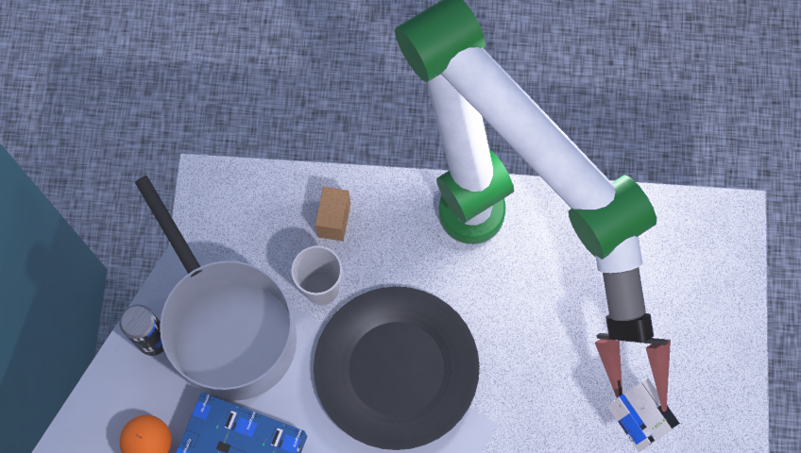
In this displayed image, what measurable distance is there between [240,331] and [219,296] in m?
0.068

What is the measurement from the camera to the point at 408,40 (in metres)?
1.694

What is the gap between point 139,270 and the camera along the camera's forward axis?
3.016 meters

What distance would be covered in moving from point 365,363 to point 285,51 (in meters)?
1.291

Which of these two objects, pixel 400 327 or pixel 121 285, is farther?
pixel 121 285

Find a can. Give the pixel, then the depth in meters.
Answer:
[142,328], 1.965 meters

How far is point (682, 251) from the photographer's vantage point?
6.993 ft

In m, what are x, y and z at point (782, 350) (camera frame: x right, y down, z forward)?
(0.856, 0.278, 2.941)

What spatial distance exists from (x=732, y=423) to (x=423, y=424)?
0.482 m

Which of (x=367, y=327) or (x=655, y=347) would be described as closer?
(x=655, y=347)

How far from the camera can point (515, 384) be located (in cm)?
207.0

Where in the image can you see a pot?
[223,320]

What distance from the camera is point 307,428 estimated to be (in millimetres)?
2052

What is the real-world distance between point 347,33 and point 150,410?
1.380 metres

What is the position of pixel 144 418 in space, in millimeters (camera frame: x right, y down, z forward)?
(-390, 293, 1999)

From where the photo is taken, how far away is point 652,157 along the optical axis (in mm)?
3082

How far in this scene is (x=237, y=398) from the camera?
2.049m

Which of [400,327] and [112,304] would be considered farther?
[112,304]

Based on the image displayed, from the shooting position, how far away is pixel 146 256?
302.6cm
